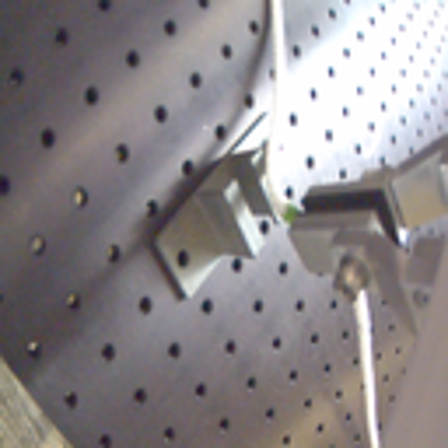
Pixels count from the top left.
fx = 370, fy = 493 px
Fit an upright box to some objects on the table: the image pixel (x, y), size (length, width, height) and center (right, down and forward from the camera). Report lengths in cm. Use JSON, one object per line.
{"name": "metal bracket", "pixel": [218, 218], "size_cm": [5.4, 2.9, 2.9], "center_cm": [-0.3, 0.1, 17.8]}

